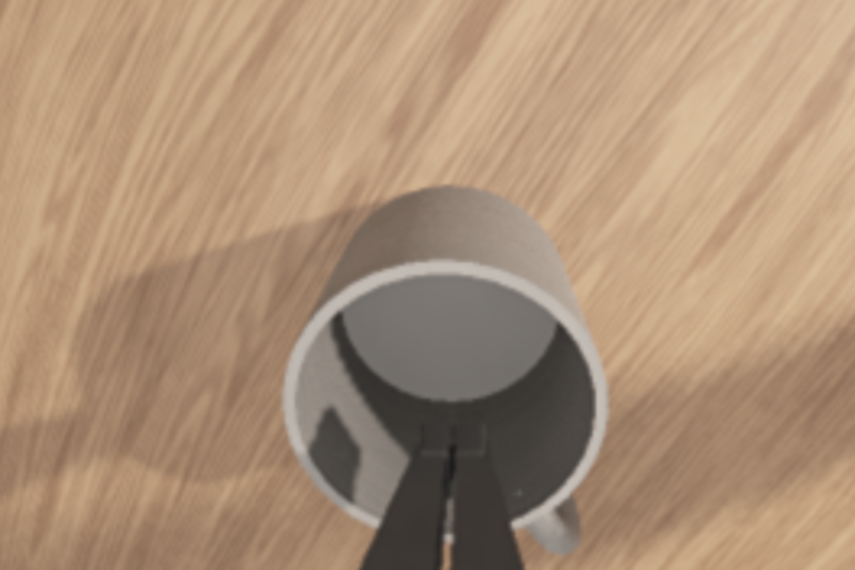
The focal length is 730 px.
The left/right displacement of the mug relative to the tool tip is 0.005 meters left.
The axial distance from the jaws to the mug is 0.075 meters.
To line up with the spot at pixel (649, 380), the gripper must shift right.
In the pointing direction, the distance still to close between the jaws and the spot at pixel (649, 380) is 0.081 meters.
